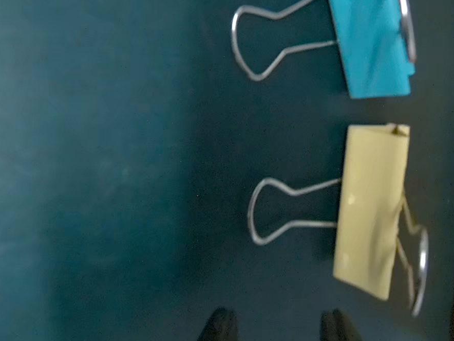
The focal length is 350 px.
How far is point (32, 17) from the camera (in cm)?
7.9
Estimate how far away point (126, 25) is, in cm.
8.8
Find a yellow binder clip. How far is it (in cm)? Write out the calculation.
Position in the image: (373, 196)
Opposite edges: (334, 256), (393, 124)
Span in the image = sqrt((393 - 334)^2 + (256 - 124)^2) = 145 px
Physical span: about 4.8 cm
Depth = focal length * physical span / span in the image = 350 * 4.8 / 145 = 11.6 cm
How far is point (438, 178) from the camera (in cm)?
15.7
